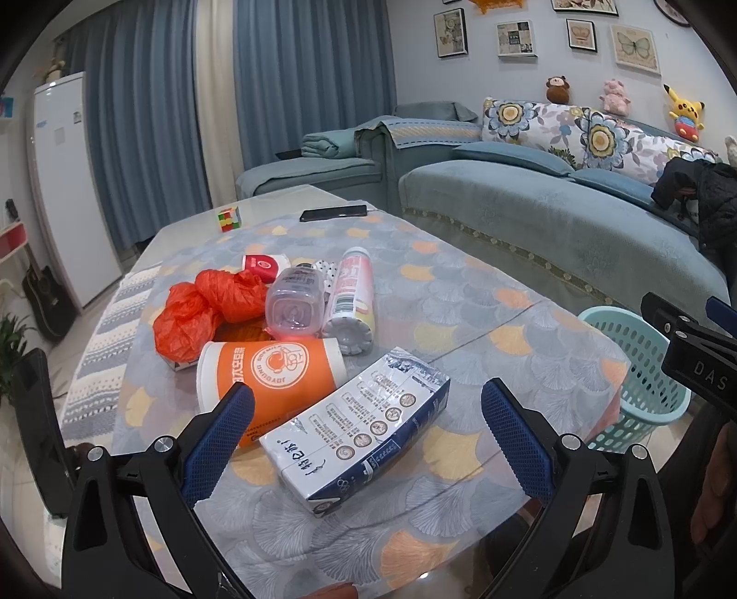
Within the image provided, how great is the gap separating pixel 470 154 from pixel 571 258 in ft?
2.794

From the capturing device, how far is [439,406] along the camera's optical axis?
0.195m

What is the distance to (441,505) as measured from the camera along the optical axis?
5.85 inches

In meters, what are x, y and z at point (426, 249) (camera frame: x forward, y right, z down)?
(0.474, 0.099, -0.096)

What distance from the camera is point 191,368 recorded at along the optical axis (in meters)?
0.270

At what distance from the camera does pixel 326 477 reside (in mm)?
138

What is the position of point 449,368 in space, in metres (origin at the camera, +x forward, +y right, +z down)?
(0.254, 0.076, 0.059)

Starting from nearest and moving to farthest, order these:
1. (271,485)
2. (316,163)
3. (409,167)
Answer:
1. (271,485)
2. (409,167)
3. (316,163)

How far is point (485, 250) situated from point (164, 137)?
2321 mm

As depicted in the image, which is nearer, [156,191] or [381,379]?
[381,379]

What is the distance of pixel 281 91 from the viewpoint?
1755 mm

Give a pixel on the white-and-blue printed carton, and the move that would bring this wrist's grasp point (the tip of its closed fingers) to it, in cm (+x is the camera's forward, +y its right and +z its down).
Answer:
(357, 431), offset (3.9, -0.7, 4.6)

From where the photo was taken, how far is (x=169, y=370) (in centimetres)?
26.7

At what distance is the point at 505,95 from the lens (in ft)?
4.435

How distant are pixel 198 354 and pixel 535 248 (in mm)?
976

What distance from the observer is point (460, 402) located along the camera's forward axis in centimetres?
22.1

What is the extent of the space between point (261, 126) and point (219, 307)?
2.275m
